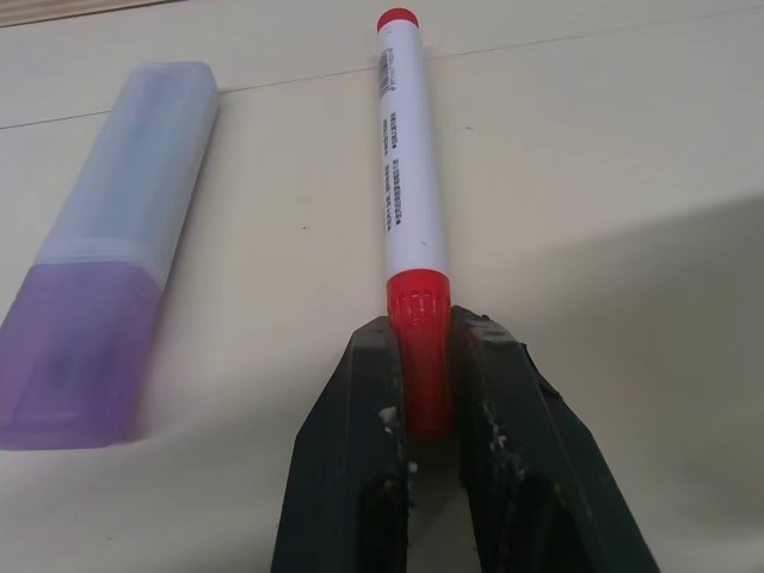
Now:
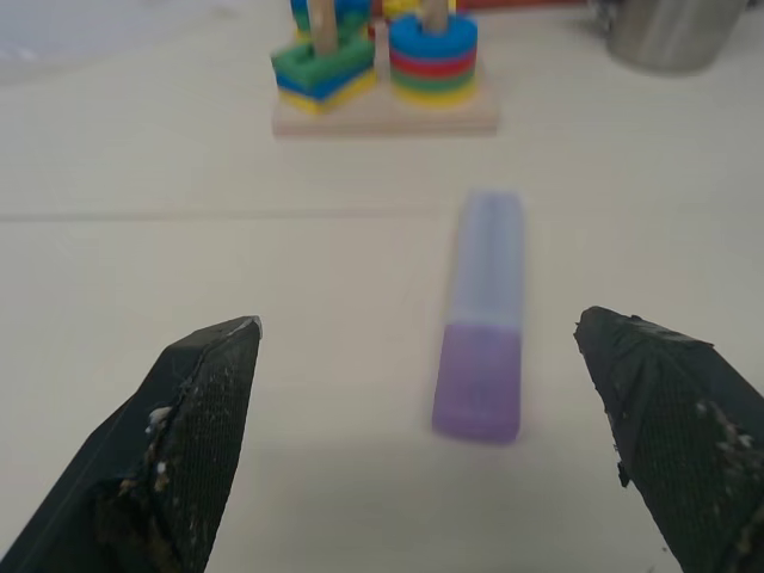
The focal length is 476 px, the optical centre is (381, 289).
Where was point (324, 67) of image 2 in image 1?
out of view
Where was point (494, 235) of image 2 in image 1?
[149, 121]
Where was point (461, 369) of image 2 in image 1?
[31, 336]
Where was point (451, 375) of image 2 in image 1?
[12, 349]
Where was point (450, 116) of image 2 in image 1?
out of view
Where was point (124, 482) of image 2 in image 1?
on the gripper
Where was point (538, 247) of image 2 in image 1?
[244, 131]
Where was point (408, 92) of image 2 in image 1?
out of view
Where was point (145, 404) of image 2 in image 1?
on the gripper
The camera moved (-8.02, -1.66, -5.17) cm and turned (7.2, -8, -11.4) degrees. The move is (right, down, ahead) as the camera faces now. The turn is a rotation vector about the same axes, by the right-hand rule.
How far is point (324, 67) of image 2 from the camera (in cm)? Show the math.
In image 1: out of view, so can't triangulate
Depth by eye ≈ 25.7 cm
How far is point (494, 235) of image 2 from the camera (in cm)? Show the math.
In image 1: (149, 121)
Lens distortion: small
Corrected for the turn = (149, 121) rotated by (-7.2, 8, 11.4) degrees = (261, 160)
Shift in x = 261 - 494 = -233 px
Pixels from centre = 261 - 381 = -120 px
Depth = (focal length * move right - pixels from centre * move ahead) / shift = (476 * (-8.02) - (-120) * (-5.17)) / (-233) = (-3817.52 - 620.4) / (-233) = -4437.92 / (-233) = 19.0 cm
